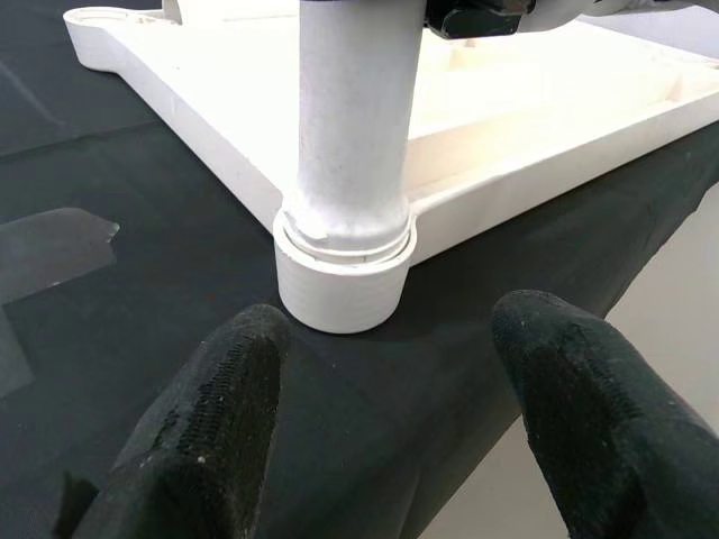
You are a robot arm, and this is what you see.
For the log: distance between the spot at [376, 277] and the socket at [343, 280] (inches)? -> 0.5 in.
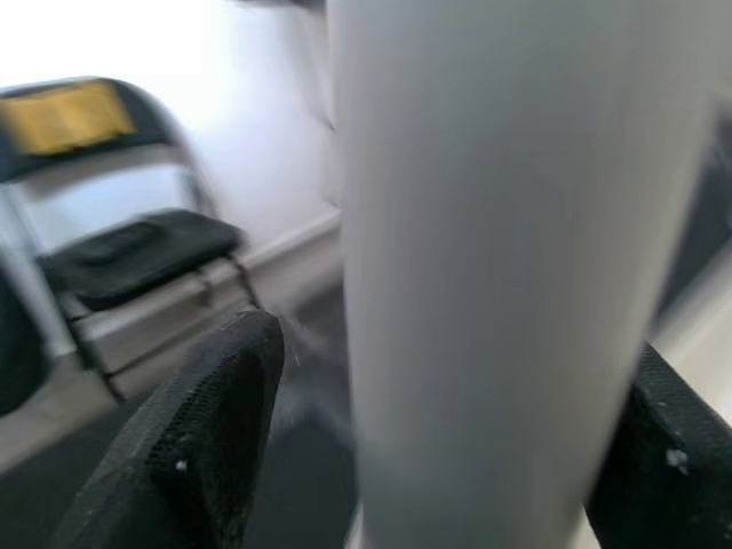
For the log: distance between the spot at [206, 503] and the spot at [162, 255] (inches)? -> 36.7 in.
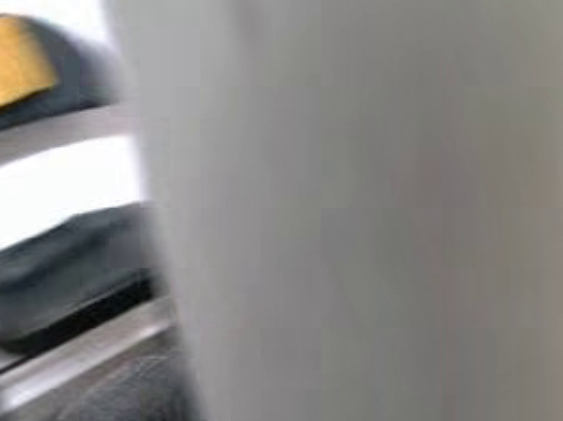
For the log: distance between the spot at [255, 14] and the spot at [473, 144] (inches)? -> 0.6 in.
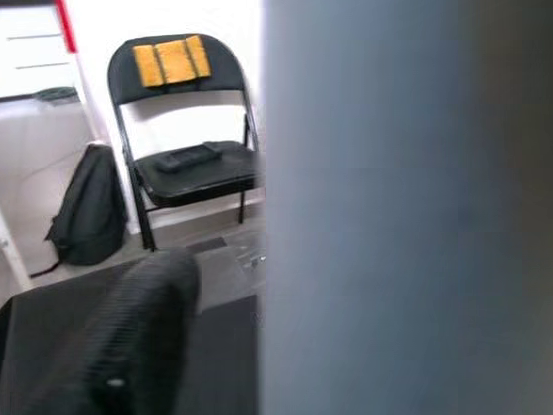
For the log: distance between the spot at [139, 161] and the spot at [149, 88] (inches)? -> 7.5 in.
